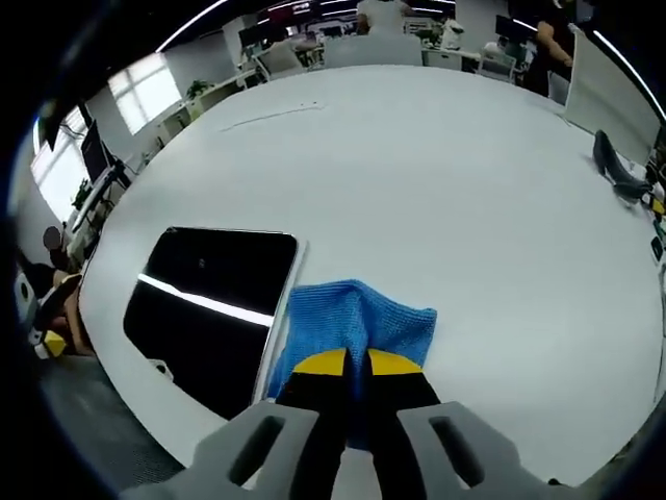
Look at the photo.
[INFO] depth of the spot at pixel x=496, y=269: 14.1 cm
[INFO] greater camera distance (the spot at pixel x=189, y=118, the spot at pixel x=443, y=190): the spot at pixel x=189, y=118
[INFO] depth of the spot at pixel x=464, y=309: 12.9 cm
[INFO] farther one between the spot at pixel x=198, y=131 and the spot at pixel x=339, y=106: the spot at pixel x=198, y=131
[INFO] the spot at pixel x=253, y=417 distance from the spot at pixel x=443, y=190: 22.1 cm
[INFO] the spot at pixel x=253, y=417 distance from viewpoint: 5.0 cm
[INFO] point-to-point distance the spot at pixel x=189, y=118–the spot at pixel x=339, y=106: 470.9 cm
